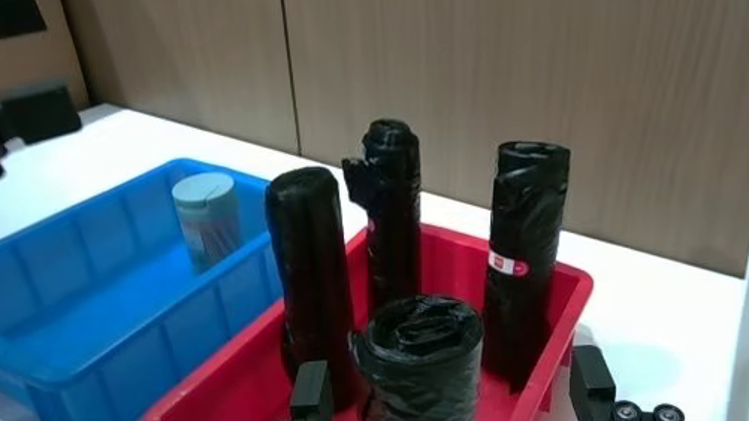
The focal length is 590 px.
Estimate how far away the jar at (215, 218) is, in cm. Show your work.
Physical span ≈ 4.6 cm
Edge pixels: (182, 227), (238, 213)
Span in the image = √((238 - 182)² + (227 - 213)²) = 58 px
Distance from the camera = focal length × physical span / span in the image = 590 × 4.6 / 58 = 46.8 cm
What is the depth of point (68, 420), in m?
0.34
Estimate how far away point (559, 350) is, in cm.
34.4
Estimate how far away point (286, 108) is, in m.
0.71
